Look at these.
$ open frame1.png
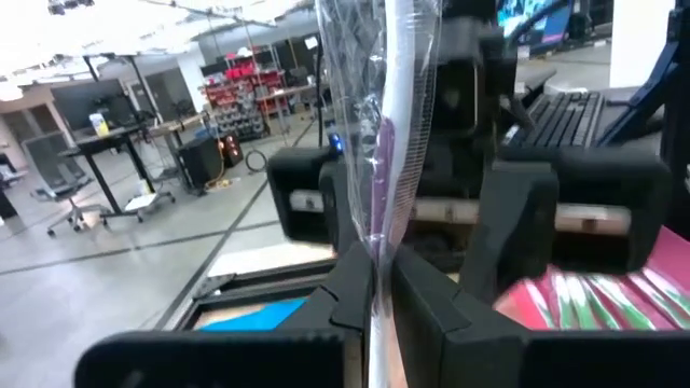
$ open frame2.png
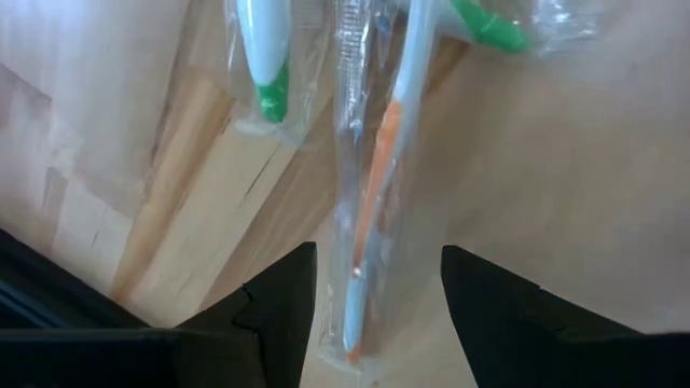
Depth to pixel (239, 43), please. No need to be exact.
It's about 0.1 m away.
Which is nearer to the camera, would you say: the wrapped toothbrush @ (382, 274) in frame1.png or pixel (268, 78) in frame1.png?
Going with the wrapped toothbrush @ (382, 274) in frame1.png.
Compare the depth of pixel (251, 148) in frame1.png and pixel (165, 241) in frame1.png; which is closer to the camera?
It looks like pixel (165, 241) in frame1.png is nearer.
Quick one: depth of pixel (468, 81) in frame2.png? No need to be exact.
I'd estimate 0.1 m.
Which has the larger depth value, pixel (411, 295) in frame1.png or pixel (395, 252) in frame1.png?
That's pixel (395, 252) in frame1.png.
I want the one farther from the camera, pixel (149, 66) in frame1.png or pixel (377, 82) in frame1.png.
Pixel (149, 66) in frame1.png lies farther out.
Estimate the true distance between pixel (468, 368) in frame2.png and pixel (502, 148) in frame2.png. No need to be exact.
Looks like 0.1 m.
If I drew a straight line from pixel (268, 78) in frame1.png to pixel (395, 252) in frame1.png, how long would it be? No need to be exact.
5.7 m or so.
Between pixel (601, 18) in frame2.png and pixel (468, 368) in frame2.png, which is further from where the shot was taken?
Pixel (468, 368) in frame2.png.
